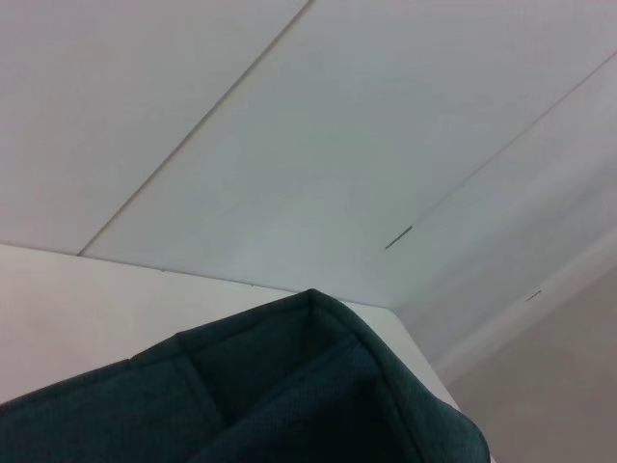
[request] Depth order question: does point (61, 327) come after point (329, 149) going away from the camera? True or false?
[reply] false
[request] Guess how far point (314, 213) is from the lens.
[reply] Roughly 571 millimetres from the viewpoint.
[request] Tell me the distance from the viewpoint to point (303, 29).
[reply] Roughly 379 millimetres from the viewpoint.
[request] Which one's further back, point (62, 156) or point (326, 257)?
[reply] It would be point (326, 257).
